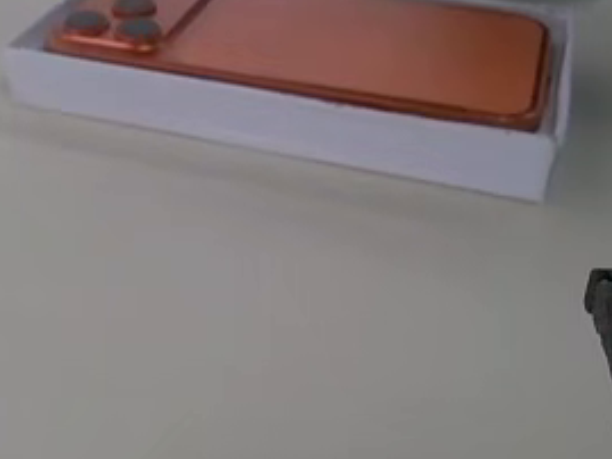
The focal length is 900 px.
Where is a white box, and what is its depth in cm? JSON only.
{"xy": [447, 153], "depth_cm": 25.4}
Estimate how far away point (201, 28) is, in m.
0.298
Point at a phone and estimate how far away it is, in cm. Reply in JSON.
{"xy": [381, 51], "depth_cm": 28.3}
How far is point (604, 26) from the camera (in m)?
0.341
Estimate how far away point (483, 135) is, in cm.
24.7
